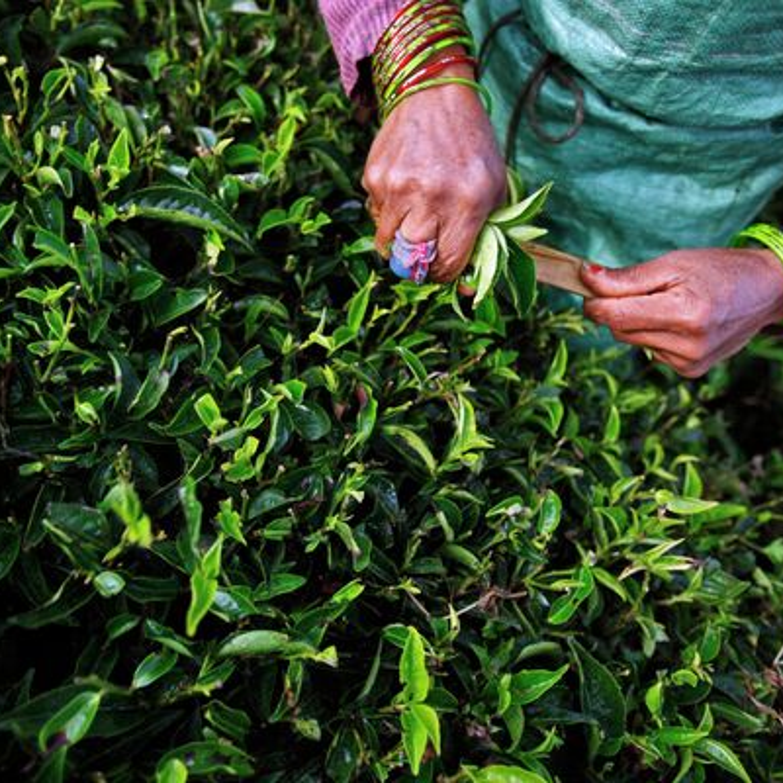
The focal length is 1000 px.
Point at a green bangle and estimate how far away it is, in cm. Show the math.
Position in the image: (427, 87)
Opposite edges: (382, 108), (482, 85)
Size in the image = √((482 - 382)² + (108 - 85)²) = 103 px
Physical size ≈ 5.9 cm
Distance from the camera = focal length · physical size / size in the image = 1000 · 5.9 / 103 = 57.3 cm
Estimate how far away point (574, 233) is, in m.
0.85
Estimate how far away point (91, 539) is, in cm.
48.0
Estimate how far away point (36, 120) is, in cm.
60.1
